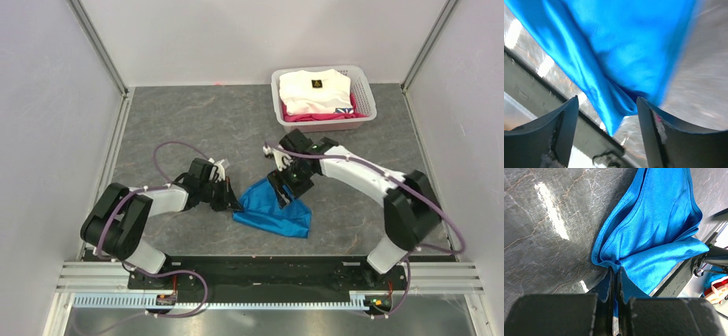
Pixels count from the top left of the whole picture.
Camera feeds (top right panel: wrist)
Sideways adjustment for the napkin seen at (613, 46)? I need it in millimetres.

Right: 8 mm.

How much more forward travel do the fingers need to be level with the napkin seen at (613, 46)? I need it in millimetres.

Around 76 mm.

